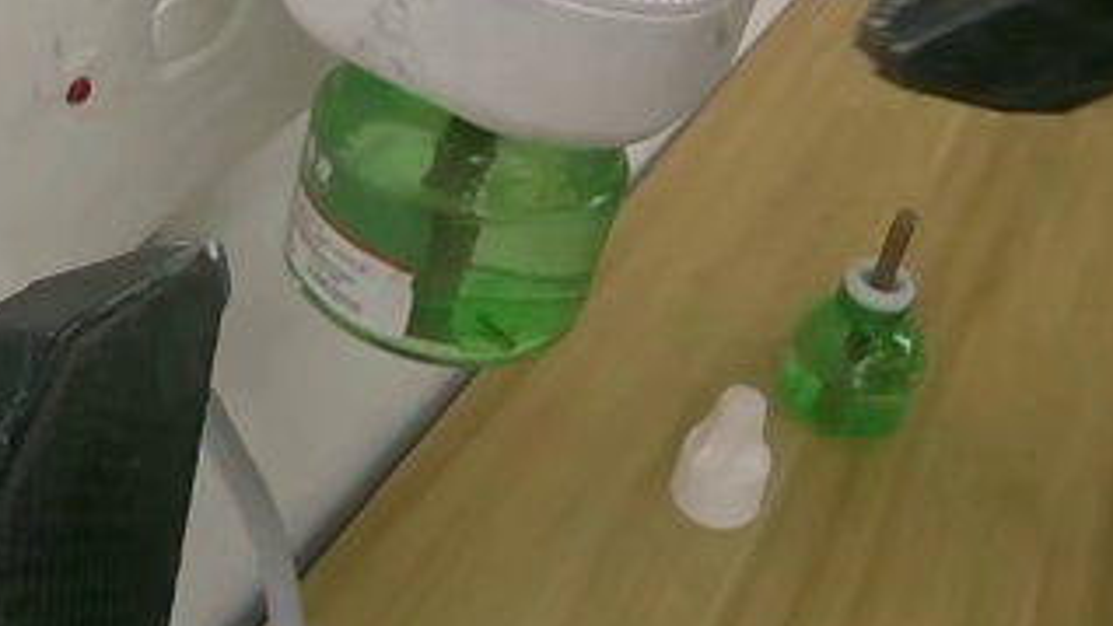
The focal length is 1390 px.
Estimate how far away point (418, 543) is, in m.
0.379
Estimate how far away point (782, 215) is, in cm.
52.3
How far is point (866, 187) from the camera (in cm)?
54.7
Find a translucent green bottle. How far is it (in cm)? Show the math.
Position in the image: (442, 236)
Opposite edges: (299, 184), (592, 278)
Span in the image = √((592 − 299)² + (278 − 184)²) = 308 px
Physical span ≈ 4.1 cm
Distance = focal length × physical span ÷ span in the image = 1390 × 4.1 ÷ 308 = 18.5 cm
